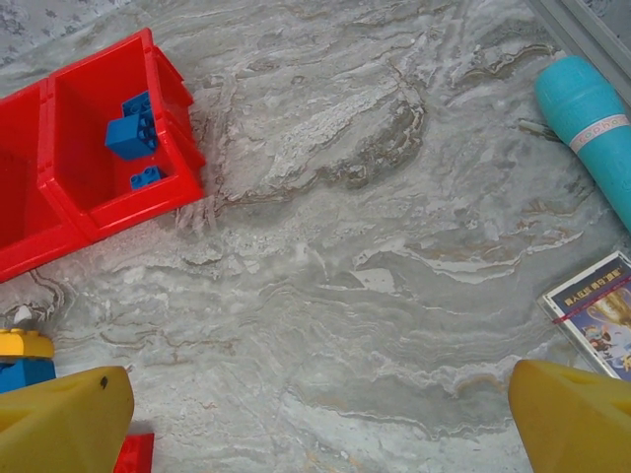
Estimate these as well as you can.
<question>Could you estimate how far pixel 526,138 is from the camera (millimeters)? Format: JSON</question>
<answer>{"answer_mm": 319}</answer>
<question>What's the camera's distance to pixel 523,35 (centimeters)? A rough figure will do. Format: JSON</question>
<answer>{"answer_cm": 36}</answer>
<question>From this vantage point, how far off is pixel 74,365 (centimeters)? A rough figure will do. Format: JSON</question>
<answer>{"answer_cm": 35}</answer>
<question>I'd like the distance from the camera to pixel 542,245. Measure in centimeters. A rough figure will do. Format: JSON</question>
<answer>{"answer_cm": 29}</answer>
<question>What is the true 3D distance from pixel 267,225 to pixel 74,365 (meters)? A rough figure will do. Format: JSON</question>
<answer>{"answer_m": 0.22}</answer>
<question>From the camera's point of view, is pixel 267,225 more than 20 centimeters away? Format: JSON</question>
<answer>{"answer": true}</answer>
